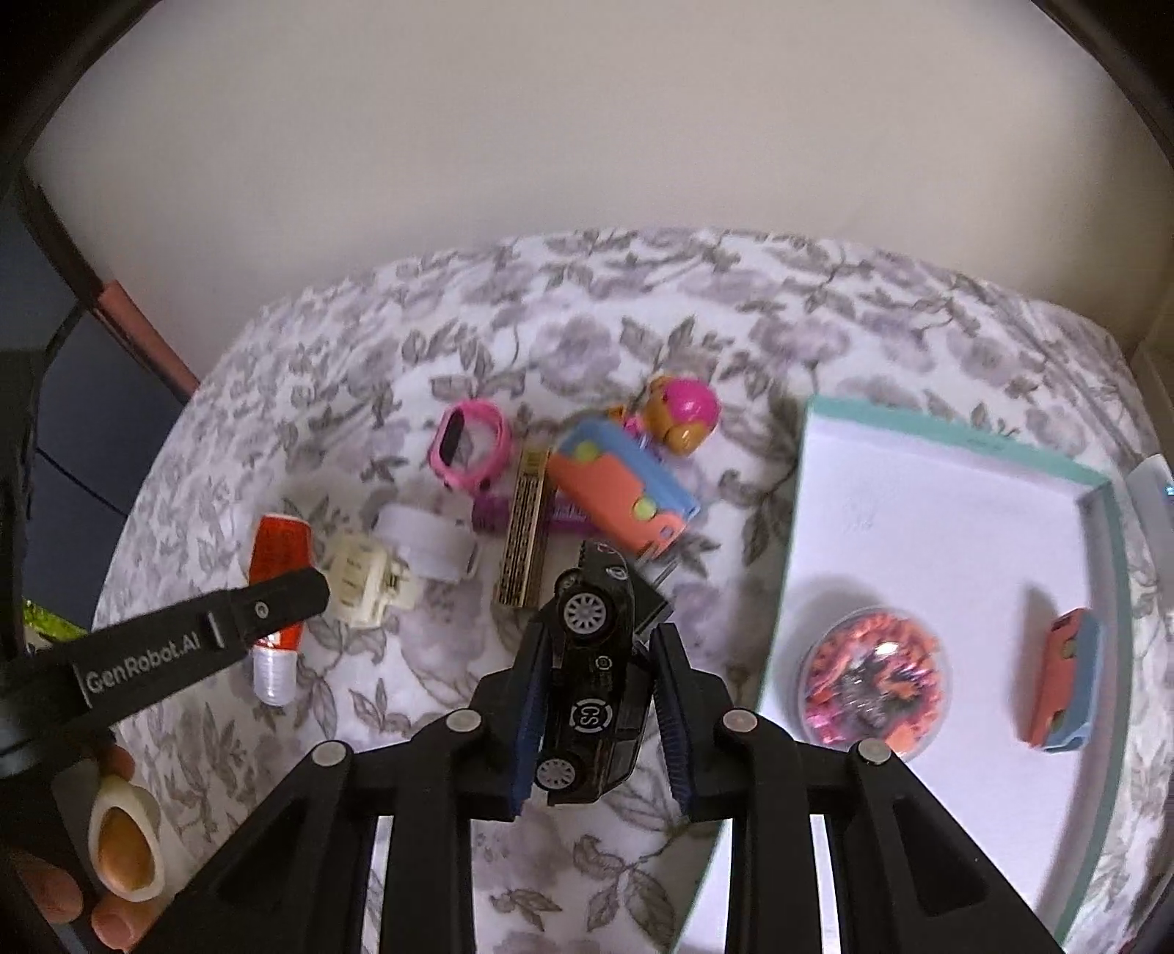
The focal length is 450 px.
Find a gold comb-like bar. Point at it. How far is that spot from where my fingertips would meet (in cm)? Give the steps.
Where the fingertips would meet: at (599, 642), depth ≈ 12.9 cm
Gold comb-like bar: at (525, 536), depth ≈ 21.8 cm
Forward = object depth - fingertip depth = 21.8 - 12.9 = 8.9 cm
Right of the fingertips ≈ -3.5 cm
Down from the fingertips ≈ -2.7 cm
Total distance = √(forward² + right² + down²) = √(8.9² + (-3.5)² + (-2.7)²) = 9.9 cm
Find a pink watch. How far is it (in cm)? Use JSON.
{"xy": [470, 445], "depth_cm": 28.8}
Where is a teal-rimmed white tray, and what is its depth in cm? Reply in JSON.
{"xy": [954, 441], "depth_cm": 19.1}
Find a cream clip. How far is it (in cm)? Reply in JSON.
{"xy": [364, 580], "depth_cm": 23.2}
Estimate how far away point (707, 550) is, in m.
0.221
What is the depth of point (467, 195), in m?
0.399
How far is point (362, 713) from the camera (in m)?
0.220
